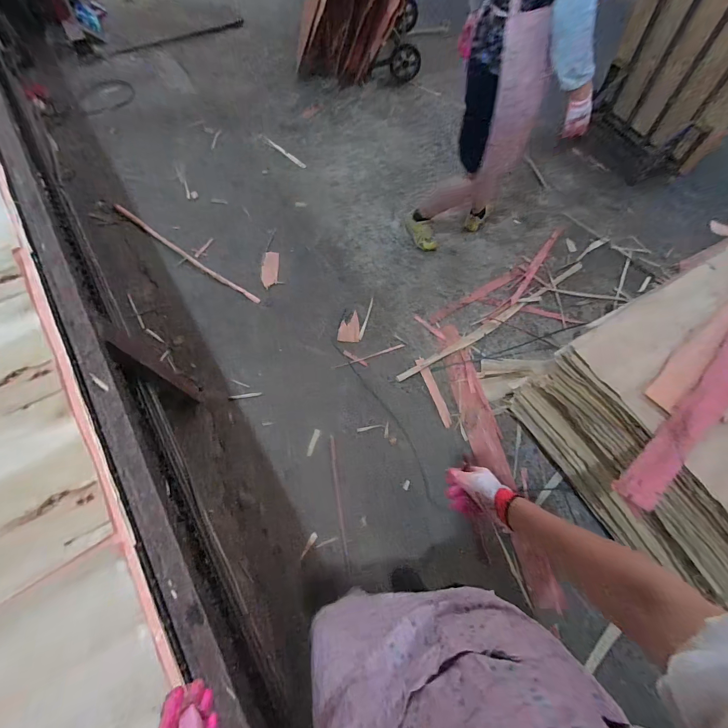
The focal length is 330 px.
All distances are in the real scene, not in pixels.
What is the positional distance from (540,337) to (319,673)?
158.5 cm

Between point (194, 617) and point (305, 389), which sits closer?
point (194, 617)

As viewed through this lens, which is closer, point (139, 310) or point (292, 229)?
point (139, 310)

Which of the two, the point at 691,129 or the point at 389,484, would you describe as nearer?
the point at 389,484

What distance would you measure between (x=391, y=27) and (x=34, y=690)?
304.2 centimetres

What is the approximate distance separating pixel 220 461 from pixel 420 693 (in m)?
1.186

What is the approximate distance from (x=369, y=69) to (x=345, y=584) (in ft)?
9.766

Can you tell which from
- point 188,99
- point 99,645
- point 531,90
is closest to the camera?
point 99,645

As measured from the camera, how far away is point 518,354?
5.397 ft

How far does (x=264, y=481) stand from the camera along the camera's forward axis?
1.354 m

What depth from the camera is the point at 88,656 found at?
0.583 metres

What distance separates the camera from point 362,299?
65.44 inches

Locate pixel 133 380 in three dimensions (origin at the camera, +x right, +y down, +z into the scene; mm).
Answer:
(-716, 52, 1025)

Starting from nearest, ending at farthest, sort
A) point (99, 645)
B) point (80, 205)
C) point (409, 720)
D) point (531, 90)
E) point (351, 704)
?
point (409, 720) → point (351, 704) → point (99, 645) → point (531, 90) → point (80, 205)

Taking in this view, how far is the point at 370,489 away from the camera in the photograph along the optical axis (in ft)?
4.575

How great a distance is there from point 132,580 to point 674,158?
305.7 cm

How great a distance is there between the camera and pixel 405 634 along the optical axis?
24.10 inches

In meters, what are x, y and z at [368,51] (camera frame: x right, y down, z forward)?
(0.032, -1.996, 2.107)

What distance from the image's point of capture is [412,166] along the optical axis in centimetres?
187.0

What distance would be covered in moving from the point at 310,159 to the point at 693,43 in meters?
2.023

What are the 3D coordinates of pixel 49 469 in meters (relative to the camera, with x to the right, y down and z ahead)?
(-0.644, 0.215, 0.674)

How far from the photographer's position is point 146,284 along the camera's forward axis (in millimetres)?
1666

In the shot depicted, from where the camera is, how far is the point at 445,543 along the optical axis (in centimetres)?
132.6
